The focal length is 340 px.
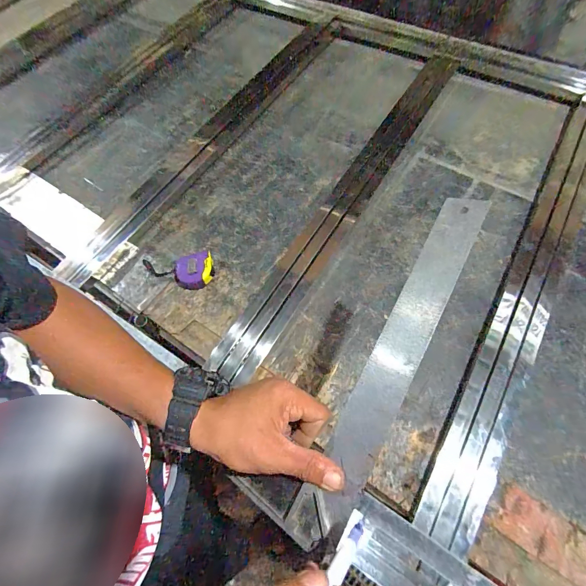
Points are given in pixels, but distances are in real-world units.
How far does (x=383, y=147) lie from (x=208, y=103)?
1.635 ft

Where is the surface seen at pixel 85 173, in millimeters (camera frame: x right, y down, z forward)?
(-513, -295, 830)

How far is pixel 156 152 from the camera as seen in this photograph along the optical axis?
34.56 inches

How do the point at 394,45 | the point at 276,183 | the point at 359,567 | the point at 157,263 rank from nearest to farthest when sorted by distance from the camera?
the point at 359,567 < the point at 157,263 < the point at 276,183 < the point at 394,45

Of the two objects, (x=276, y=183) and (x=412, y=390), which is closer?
(x=412, y=390)

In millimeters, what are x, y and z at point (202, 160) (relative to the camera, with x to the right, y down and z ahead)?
(-229, -332, 845)

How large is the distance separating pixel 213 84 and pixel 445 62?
688 millimetres

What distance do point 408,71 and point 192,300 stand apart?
992 millimetres

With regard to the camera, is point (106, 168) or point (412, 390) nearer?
point (412, 390)

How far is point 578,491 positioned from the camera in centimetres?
49.9

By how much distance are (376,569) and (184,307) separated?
50.9 centimetres

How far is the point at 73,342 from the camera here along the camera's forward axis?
304mm

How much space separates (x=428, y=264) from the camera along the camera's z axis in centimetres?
32.7

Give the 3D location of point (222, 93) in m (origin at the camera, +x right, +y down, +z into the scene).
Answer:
(-0.225, -0.640, 1.079)

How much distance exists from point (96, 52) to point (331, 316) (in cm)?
110.5

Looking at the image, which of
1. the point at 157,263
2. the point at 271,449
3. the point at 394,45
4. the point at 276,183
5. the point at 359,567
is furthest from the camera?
the point at 394,45

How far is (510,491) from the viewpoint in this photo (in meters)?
0.504

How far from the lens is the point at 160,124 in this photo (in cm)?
91.8

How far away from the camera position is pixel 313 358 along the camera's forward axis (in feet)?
2.011

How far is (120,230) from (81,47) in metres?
0.734

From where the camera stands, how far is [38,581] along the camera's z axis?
8.54 inches

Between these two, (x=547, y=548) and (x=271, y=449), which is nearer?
(x=271, y=449)

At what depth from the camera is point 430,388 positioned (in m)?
0.587
